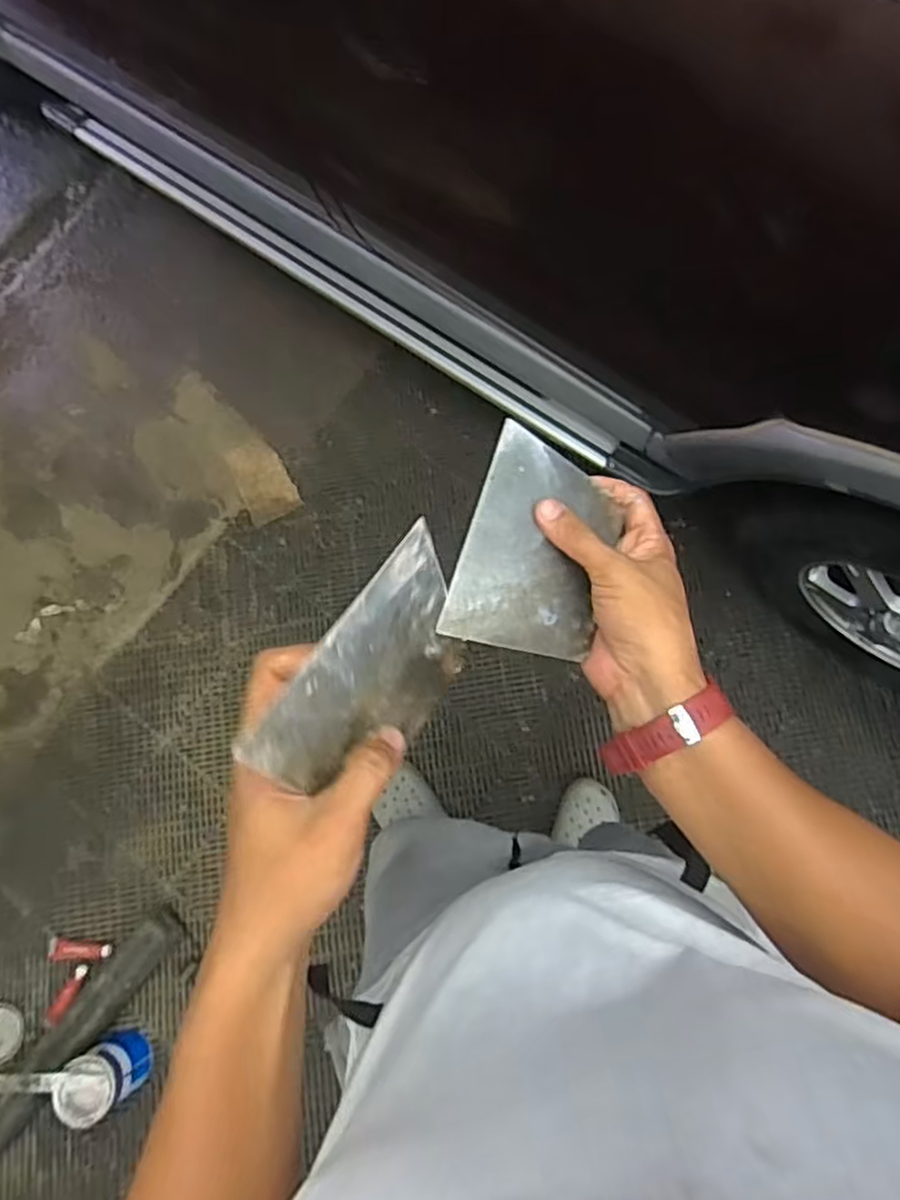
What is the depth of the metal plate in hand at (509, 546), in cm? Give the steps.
Edge pixels: (530, 432), (464, 643)
Actual span ~ 13.8 cm
Apparent span = sqrt((530 - 464)**2 + (643 - 432)**2) = 221 px
Focal length ~ 730 px
Distance = focal length * actual span / apparent span = 730 * 13.8 / 221 = 45.6 cm
